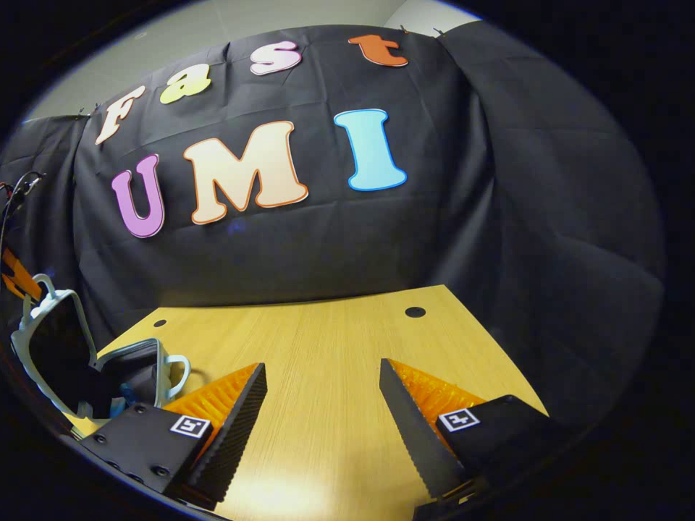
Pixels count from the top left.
Q: Estimate the camera's range to pixel [316, 205]. Answer in centimetres.
A: 63.8
Q: From where the camera is, is pixel [220, 352] the more distant one compared to pixel [498, 220]? Answer yes or no.
A: no
Q: am i right that pixel [457, 152] is further from camera than pixel [301, 385]
Answer yes or no.
A: yes
Q: Q: distance between pixel [498, 220] and pixel [316, 205]? Answer in centimetres.
A: 62.2
Q: Depth to pixel [268, 126], please. Answer in centimetres.
A: 56.5
